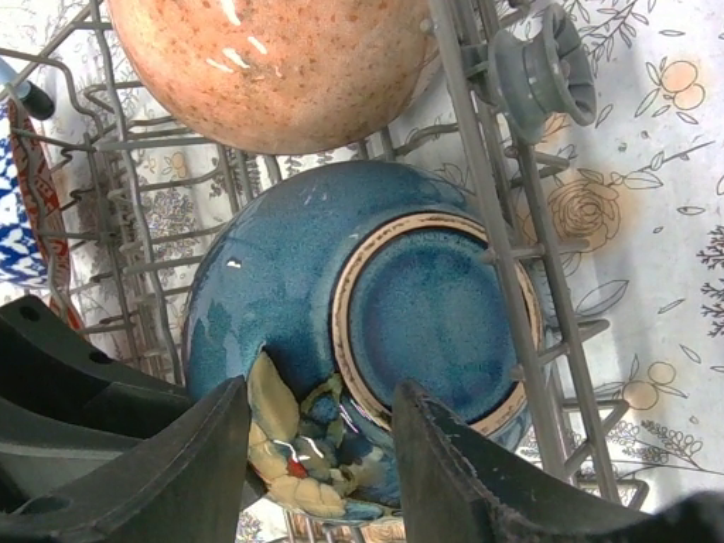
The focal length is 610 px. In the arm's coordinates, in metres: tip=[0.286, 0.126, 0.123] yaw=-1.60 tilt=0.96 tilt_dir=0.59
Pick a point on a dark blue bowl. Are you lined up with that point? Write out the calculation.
Dark blue bowl: at (348, 286)
Spot straight below the gripper: (356, 378)
Offset right in the image ~ -0.005 m
Offset up in the image ~ 0.024 m
Image right, in the arm's axes = (cos(yaw), sin(yaw)) = (cos(-1.60), sin(-1.60)) = (-0.029, -1.000)
Image up, in the arm's axes = (-sin(yaw), cos(yaw)) = (1.000, -0.029)
Move = offset right * image right + offset up * image up = -0.005 * (-0.029, -1.000) + 0.024 * (1.000, -0.029) = (0.024, 0.004) m
Goal = tip + move = (0.286, 0.126) + (0.024, 0.004) = (0.310, 0.130) m
Distance to move = sqrt(0.024**2 + 0.004**2) = 0.024 m
Lined up (within 0.02 m)? 0.024 >= 0.02, so no
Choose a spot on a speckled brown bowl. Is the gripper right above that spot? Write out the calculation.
Speckled brown bowl: at (280, 54)
Spot straight below the gripper: (356, 378)
Offset right in the image ~ -0.036 m
Offset up in the image ~ 0.090 m
Image right, in the arm's axes = (cos(yaw), sin(yaw)) = (cos(-1.60), sin(-1.60)) = (-0.029, -1.000)
Image up, in the arm's axes = (-sin(yaw), cos(yaw)) = (1.000, -0.029)
Move = offset right * image right + offset up * image up = -0.036 * (-0.029, -1.000) + 0.090 * (1.000, -0.029) = (0.091, 0.033) m
Goal = tip + move = (0.286, 0.126) + (0.091, 0.033) = (0.377, 0.159) m
Distance to move = sqrt(0.091**2 + 0.033**2) = 0.097 m
Lined up (within 0.02 m)? 0.097 >= 0.02, so no
